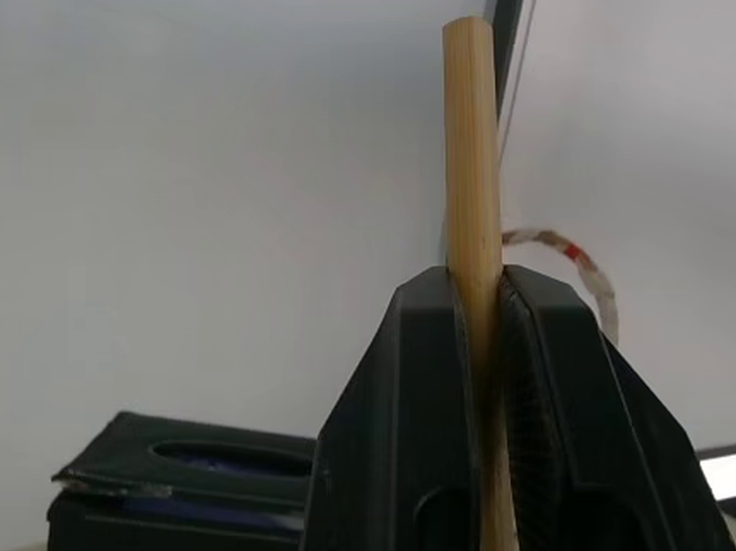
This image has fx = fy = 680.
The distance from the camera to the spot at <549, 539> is 6.2 cm.
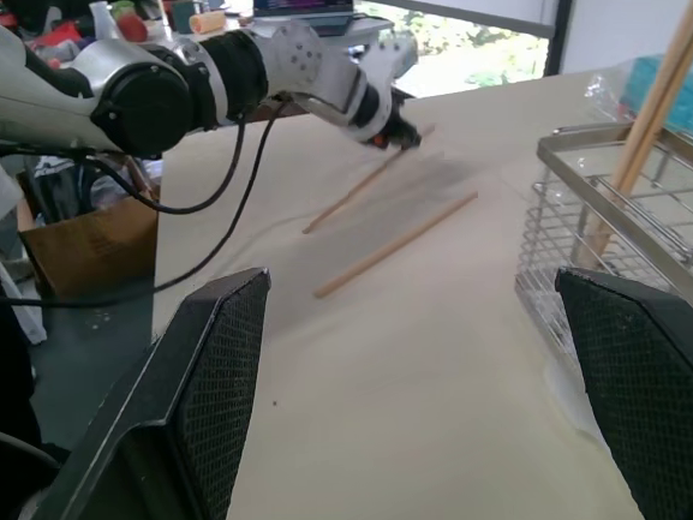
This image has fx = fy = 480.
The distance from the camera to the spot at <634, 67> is 60.8 cm.
